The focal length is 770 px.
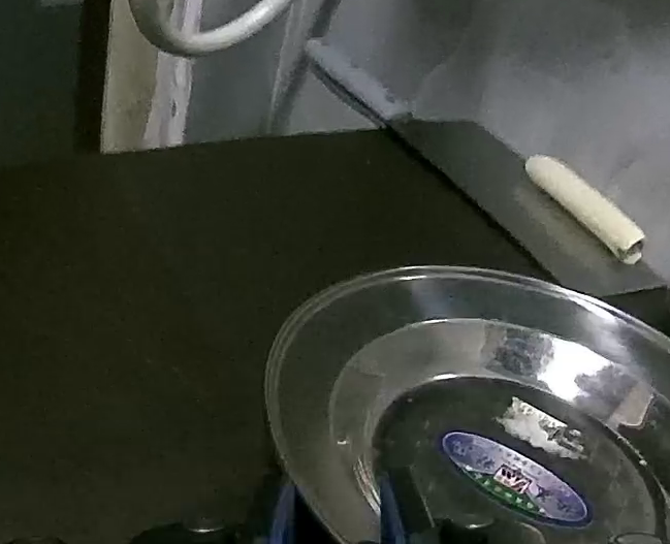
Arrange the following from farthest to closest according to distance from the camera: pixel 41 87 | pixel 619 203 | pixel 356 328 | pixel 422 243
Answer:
pixel 41 87, pixel 619 203, pixel 422 243, pixel 356 328

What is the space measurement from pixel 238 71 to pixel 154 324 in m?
0.441

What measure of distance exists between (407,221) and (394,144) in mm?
86

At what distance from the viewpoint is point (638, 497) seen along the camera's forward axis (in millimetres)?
203

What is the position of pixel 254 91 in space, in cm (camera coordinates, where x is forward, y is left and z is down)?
(70.8, 7.5, -16.9)

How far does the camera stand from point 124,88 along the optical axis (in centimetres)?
68.1

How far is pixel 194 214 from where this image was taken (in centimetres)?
36.1

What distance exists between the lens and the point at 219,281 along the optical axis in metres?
0.327

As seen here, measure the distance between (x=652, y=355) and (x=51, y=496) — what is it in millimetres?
194

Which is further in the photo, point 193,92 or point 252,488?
point 193,92

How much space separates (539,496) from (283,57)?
0.561 meters

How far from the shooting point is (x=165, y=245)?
0.338 m

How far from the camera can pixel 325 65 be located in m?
0.510

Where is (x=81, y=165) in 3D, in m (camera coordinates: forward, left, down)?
(0.373, 0.128, -0.054)

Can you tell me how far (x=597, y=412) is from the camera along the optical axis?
0.225 m

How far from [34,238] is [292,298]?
0.384ft

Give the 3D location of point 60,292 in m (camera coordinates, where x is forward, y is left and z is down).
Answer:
(0.297, 0.110, 0.008)

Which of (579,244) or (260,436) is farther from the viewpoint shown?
(579,244)

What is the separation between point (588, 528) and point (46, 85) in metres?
0.963

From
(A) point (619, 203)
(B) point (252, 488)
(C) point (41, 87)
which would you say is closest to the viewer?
(B) point (252, 488)

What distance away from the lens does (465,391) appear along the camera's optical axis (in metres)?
0.220

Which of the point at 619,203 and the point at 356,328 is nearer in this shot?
the point at 356,328

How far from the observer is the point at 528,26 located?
1.516 ft
